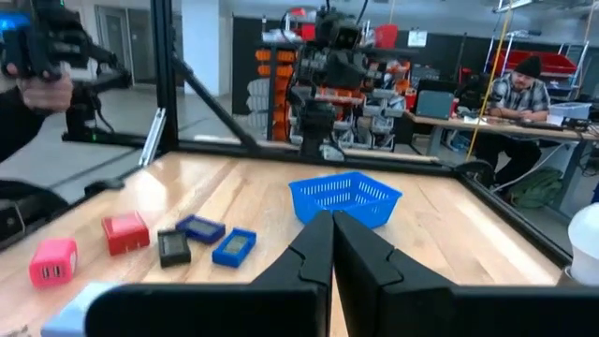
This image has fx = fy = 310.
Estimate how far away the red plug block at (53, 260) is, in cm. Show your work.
Physical size ~ 4.7 cm
Edges: (53, 240), (53, 285)
Apparent size = 285 - 240 = 45 px
Distance = focal length * physical size / apparent size = 310 * 4.7 / 45 = 32.4 cm
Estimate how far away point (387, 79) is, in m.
2.060
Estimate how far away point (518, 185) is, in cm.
247.6
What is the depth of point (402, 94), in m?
2.108
